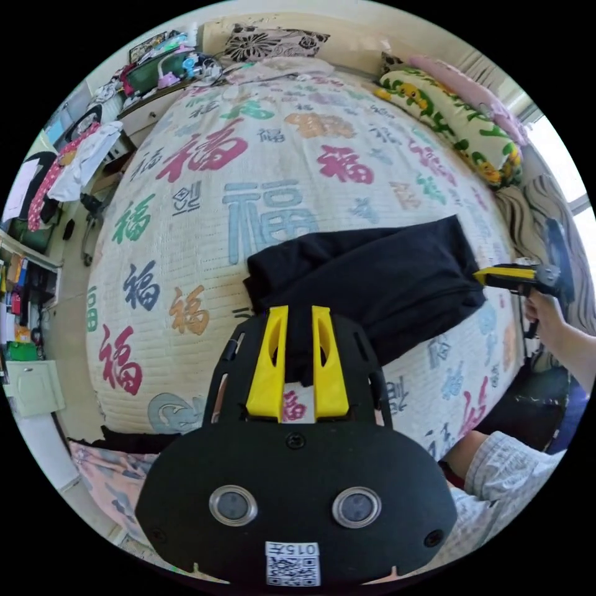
Prompt: depth from camera for point column 190, row 303
Tell me briefly.
Response: The depth is 0.205 m.

Prompt: Of point column 187, row 323 and point column 409, row 200, which one is farther from the camera? Tell me briefly.
Response: Point column 409, row 200 is further.

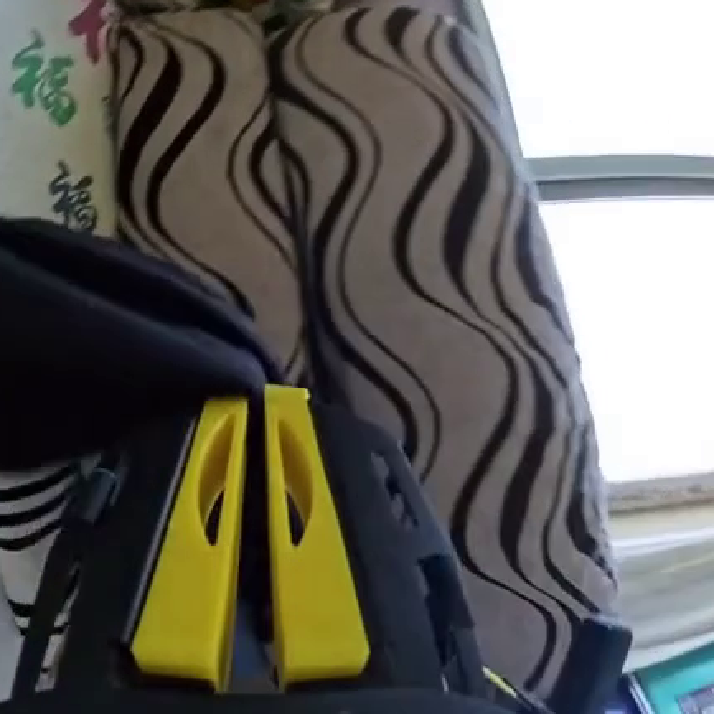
Prompt: depth from camera for point column 490, row 122
Tell me briefly.
Response: The depth is 0.622 m.

